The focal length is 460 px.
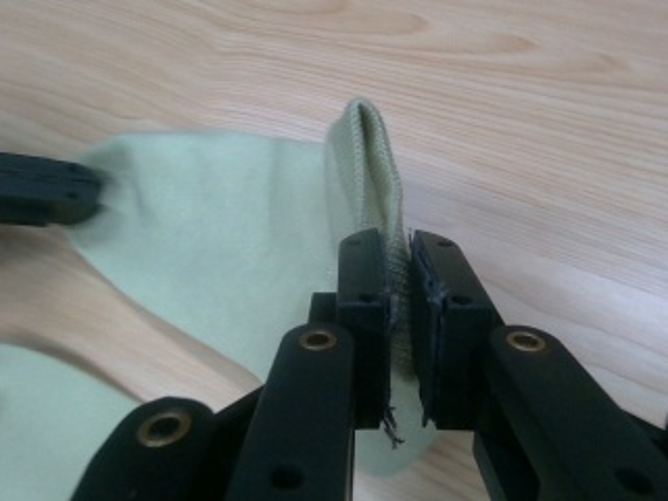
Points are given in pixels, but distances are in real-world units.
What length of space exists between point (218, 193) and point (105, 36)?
137 mm

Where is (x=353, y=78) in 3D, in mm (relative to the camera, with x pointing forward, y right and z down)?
(208, 9, -79)

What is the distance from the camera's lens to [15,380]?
18.2cm

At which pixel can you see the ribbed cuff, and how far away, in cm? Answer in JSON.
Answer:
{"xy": [374, 178], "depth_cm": 12.7}

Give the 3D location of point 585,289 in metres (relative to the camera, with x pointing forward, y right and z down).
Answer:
(0.155, 0.088, 0.014)

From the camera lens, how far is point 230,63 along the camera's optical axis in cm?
22.5

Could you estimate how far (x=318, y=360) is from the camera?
0.068 m

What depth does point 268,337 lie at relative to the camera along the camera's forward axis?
0.167 metres

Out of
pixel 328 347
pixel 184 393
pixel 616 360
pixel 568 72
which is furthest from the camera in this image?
pixel 568 72

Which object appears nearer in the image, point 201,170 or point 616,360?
point 616,360

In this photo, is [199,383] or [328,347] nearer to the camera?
[328,347]

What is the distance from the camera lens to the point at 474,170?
0.588 feet

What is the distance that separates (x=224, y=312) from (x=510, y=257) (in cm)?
10.8

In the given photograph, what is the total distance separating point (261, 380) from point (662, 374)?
0.436 ft

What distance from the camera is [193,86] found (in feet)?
0.736

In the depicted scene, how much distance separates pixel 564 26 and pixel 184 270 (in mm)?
196

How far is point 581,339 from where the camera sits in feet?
0.489

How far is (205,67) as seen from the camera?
22.8 cm
